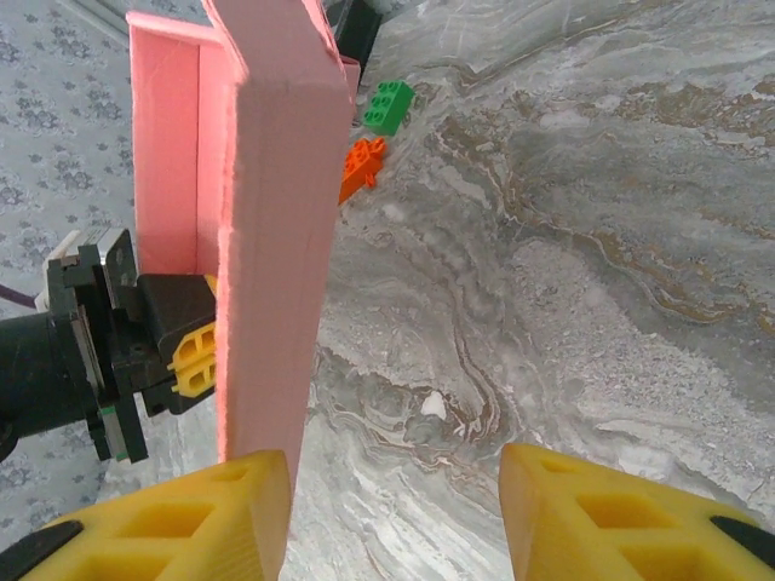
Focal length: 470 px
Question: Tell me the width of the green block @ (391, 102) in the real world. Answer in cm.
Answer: 3.6 centimetres

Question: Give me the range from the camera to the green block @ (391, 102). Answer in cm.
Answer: 44.8 centimetres

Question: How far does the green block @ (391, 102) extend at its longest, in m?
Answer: 0.054 metres

